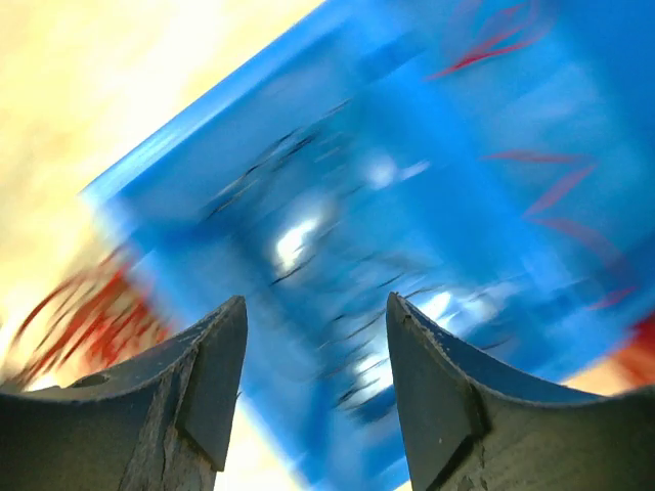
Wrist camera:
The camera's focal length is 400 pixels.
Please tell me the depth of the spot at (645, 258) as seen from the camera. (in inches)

It's 10 inches away.

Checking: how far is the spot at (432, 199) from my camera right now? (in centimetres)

It's roughly 28 centimetres from the lens.

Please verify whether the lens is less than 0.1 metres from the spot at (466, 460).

Yep

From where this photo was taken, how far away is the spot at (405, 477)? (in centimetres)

About 24 centimetres.

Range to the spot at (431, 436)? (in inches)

Its depth is about 4 inches.

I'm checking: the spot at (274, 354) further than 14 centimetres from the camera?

Yep

